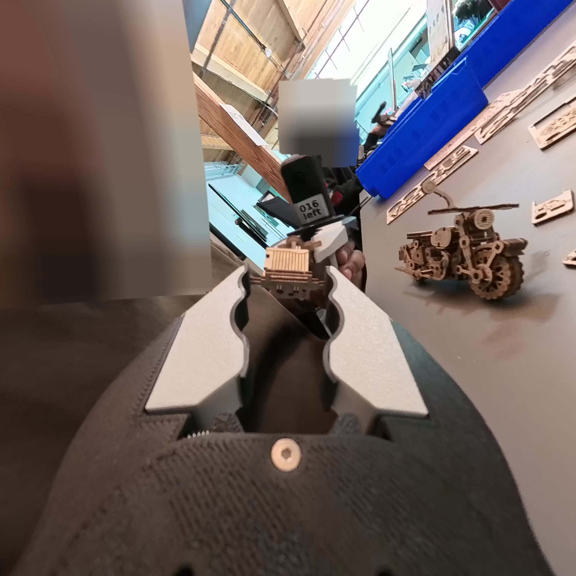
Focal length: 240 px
<question>From the camera, how far is the spot at 321,194? In mm, please. Number only.</question>
<answer>293</answer>
<question>Let me know the depth of the spot at 513,370. In mm, please. Number only.</question>
<answer>128</answer>
<question>So how far away from us is the spot at 207,6 in this picture? In mm, please. Number only.</question>
<answer>1799</answer>
<question>From where the camera sits, does the spot at 408,253 lie nearer than the spot at 529,421? Answer yes or no.</question>
<answer>no</answer>
